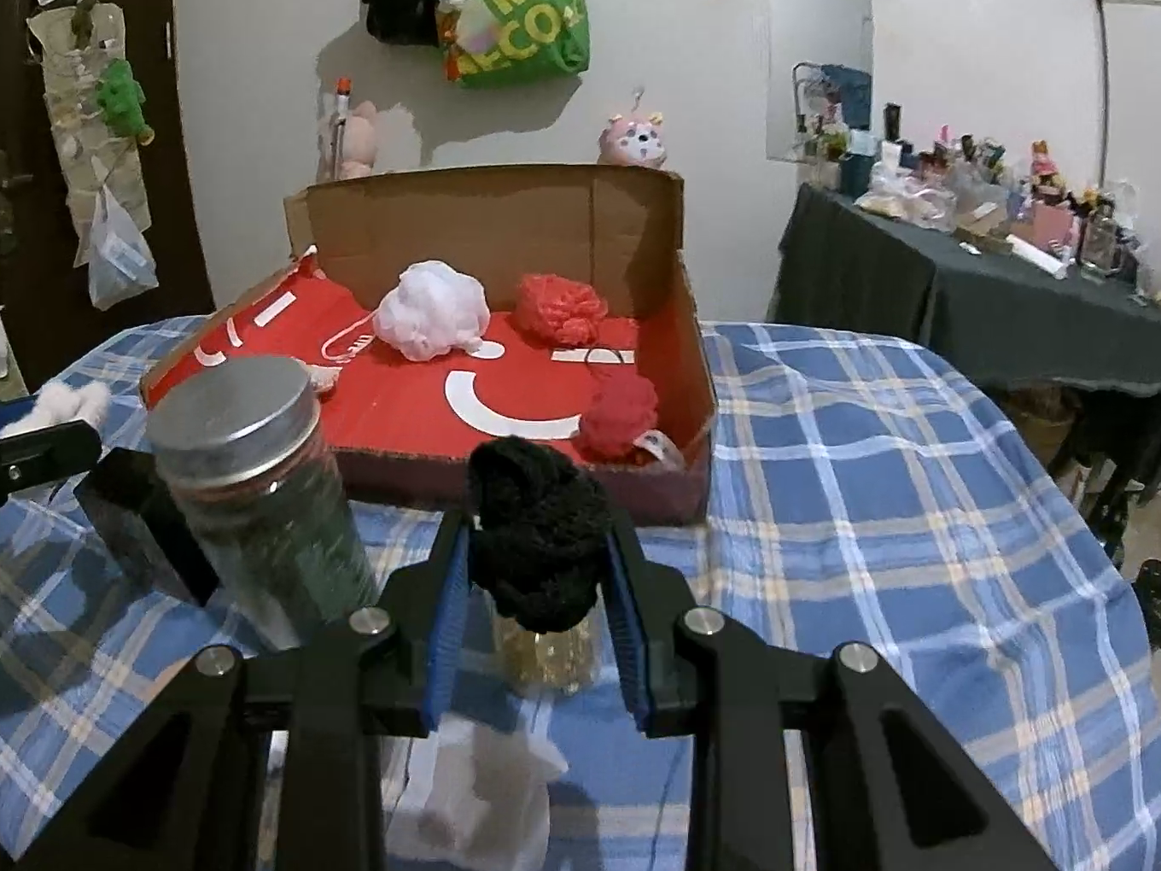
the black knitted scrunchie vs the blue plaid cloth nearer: the black knitted scrunchie
